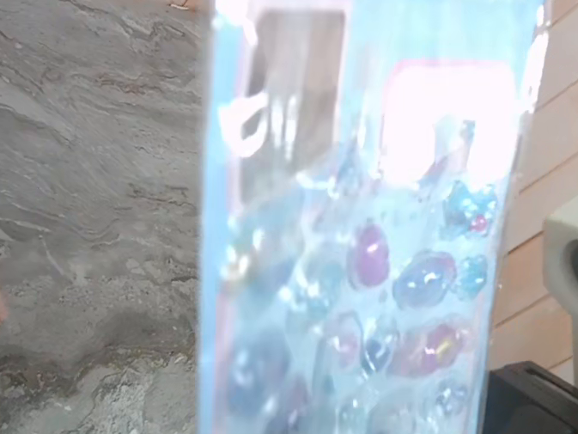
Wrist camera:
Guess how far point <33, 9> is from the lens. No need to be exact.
Depth: 53 centimeters.
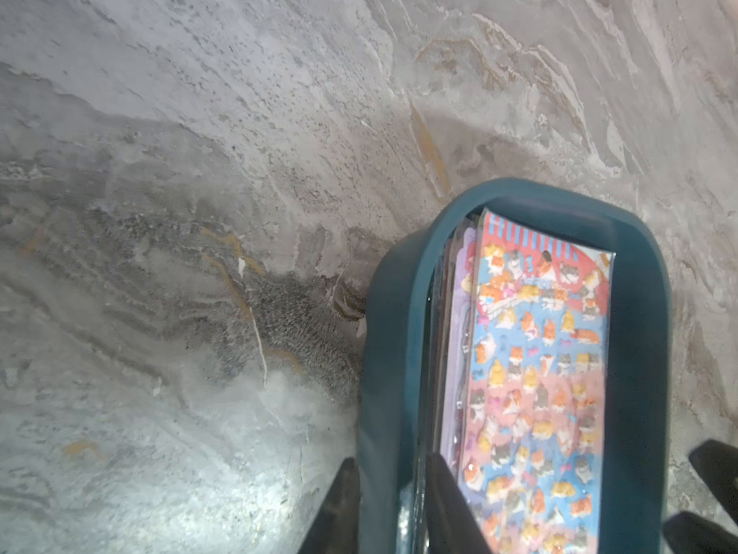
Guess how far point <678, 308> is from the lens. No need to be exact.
Depth: 29 centimeters.
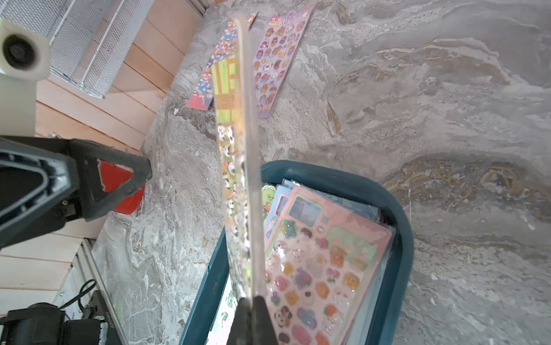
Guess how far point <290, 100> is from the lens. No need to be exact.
Depth: 36 centimeters.
